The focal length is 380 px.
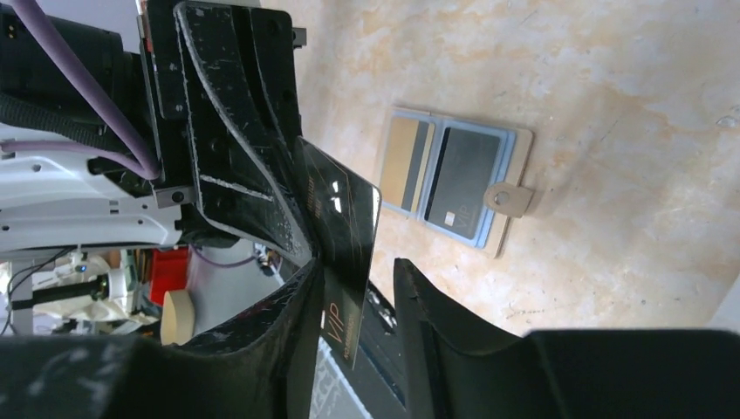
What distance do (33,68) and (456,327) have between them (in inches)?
9.31

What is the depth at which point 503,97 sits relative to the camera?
0.30 meters

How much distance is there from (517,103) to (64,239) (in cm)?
47.1

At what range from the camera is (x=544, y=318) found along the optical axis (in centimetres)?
27.7

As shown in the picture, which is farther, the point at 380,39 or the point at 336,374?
the point at 336,374

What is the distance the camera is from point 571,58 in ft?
0.85

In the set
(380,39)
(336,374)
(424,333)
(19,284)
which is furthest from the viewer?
(19,284)

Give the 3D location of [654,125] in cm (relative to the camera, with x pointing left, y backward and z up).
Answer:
(-17.1, -22.5, 5.2)

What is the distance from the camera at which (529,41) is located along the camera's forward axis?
281mm

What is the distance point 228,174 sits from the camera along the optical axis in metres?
0.19

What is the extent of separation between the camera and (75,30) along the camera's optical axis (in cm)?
20.0

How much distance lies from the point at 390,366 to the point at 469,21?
33.8 cm

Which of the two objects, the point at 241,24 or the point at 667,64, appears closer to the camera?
the point at 241,24

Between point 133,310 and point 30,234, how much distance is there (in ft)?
3.95

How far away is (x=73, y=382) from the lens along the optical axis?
31 millimetres

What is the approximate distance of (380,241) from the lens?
1.342ft

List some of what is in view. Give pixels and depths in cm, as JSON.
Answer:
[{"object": "dark grey card", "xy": [464, 182], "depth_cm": 31.8}, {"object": "gold card", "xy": [404, 162], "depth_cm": 37.8}]

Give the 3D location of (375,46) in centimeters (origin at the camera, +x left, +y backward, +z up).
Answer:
(-0.6, -40.7, 17.9)
